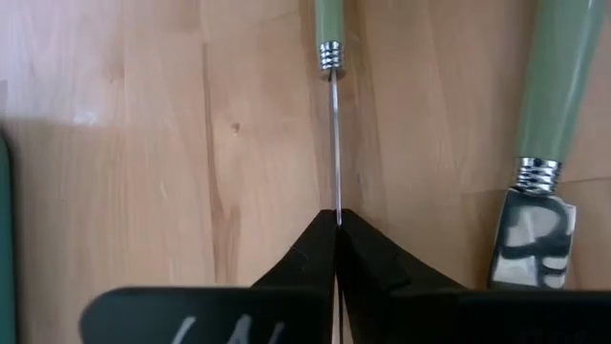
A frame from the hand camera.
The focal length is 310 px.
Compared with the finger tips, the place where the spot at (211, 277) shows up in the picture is lower.
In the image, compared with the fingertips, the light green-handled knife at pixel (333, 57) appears higher.
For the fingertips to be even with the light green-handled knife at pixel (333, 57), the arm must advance 0.3 in.
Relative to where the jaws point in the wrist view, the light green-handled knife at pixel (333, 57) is 2.2 in up.
